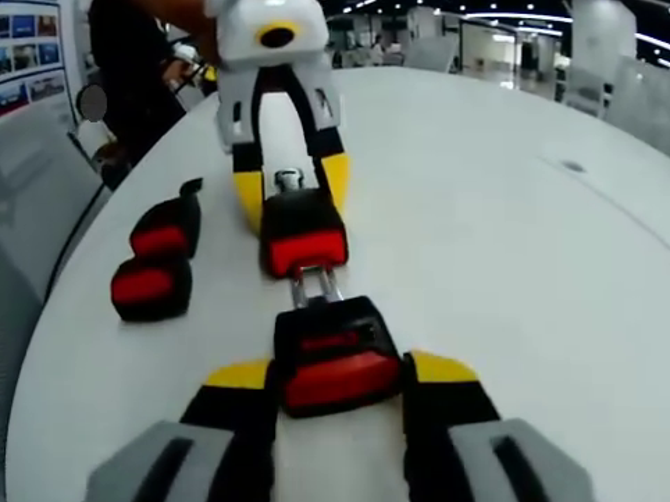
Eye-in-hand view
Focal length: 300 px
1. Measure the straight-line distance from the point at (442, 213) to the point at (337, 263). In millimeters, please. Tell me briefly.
Around 107 millimetres, point to point.
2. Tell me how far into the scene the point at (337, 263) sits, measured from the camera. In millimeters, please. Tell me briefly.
177 millimetres or so.
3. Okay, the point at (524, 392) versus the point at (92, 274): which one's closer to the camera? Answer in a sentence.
The closer one is the point at (524, 392).
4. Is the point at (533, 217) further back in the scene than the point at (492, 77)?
no
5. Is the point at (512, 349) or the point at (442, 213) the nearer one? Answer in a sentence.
The closer one is the point at (512, 349).
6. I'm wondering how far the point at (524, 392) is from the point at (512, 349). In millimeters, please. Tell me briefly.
26 millimetres
